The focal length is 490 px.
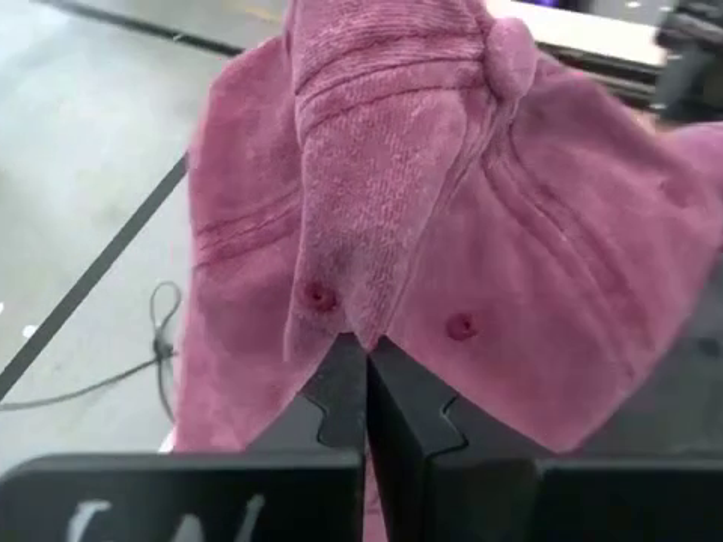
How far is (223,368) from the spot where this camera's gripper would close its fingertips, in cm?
4.3

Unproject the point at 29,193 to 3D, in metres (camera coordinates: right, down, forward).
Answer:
(-1.419, -0.332, 1.964)

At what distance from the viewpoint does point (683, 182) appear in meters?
0.152

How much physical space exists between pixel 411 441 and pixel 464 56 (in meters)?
0.085

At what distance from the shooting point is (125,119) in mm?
2128

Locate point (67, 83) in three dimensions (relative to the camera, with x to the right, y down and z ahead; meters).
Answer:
(-1.452, -0.926, 2.285)

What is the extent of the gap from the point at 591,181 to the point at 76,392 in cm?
175.1

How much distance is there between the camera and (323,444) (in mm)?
60

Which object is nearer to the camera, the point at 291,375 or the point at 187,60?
the point at 291,375

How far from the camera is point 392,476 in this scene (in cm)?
8.0

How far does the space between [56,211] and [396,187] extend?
86.94 inches

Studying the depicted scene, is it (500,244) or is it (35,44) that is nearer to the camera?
(500,244)

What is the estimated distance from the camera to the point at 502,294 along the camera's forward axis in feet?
0.419

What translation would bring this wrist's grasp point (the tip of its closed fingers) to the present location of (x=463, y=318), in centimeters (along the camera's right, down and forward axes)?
(2.4, -0.8, 1.4)

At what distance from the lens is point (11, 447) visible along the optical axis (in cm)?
143.2

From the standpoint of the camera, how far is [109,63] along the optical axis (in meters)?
2.329

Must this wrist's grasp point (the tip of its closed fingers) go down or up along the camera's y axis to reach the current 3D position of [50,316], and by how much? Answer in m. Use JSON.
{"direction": "down", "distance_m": 0.145}

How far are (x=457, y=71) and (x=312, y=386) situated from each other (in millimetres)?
76

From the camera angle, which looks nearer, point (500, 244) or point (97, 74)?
point (500, 244)

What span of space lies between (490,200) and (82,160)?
91.57 inches

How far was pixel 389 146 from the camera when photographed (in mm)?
105

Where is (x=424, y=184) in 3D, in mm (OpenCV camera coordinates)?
(13, -18, 105)

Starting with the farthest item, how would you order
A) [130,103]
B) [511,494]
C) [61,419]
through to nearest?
[130,103]
[61,419]
[511,494]

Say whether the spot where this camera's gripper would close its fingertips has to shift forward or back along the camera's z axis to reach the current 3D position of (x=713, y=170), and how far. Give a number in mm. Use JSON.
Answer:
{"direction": "forward", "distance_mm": 177}

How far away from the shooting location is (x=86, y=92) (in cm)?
224.3

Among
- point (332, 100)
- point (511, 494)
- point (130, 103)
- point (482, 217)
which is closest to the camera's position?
point (511, 494)

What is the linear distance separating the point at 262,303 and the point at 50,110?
2.659m
